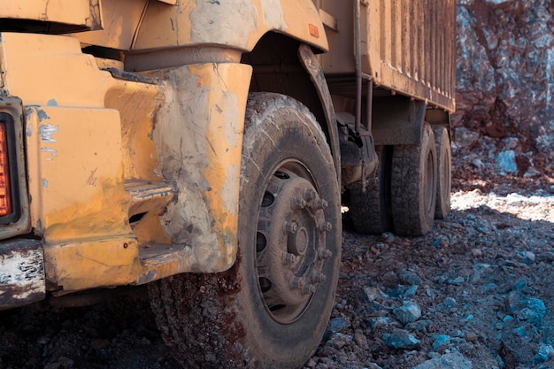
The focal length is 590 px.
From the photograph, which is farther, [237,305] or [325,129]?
[325,129]

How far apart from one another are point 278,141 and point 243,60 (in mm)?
711

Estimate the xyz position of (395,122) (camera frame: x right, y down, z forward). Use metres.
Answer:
(0.98, -0.51, 4.85)

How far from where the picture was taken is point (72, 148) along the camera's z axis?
1.44 m

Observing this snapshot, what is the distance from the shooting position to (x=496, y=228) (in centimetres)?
577

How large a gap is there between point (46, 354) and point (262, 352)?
3.47ft

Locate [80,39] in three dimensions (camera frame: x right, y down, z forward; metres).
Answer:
(-0.54, -0.40, 1.61)

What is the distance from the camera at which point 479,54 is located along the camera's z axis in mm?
13781

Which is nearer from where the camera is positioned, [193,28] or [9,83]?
[9,83]

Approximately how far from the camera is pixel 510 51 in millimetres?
13898

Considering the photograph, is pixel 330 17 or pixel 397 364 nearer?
pixel 397 364

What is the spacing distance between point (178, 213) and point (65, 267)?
438 millimetres

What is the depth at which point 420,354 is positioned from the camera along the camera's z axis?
2.53m

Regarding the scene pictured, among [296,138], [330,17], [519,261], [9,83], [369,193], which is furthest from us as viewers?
[369,193]

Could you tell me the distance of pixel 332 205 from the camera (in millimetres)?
2566

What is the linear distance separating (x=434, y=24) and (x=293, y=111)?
12.7ft

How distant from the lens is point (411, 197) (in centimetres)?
511

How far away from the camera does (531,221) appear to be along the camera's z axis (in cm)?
620

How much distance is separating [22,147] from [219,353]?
0.92 metres

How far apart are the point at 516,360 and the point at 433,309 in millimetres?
652

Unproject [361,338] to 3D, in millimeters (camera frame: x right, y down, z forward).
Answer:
(387, 705, 2680)

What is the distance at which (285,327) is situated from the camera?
2.18 metres

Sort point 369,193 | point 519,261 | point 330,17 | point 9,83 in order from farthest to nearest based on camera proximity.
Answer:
point 369,193
point 519,261
point 330,17
point 9,83
